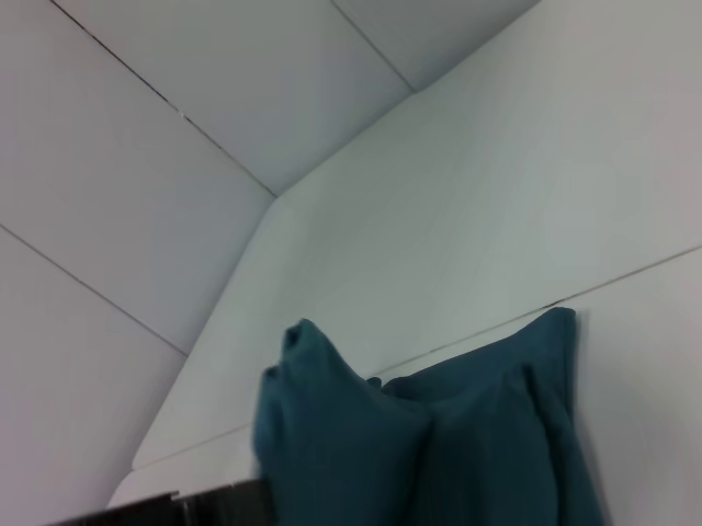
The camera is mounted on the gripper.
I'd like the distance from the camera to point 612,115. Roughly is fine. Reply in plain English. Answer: It's about 57 cm away.
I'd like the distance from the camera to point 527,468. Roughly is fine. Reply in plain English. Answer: It's about 36 cm away.
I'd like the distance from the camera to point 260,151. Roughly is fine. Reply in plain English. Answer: It's about 124 cm away.
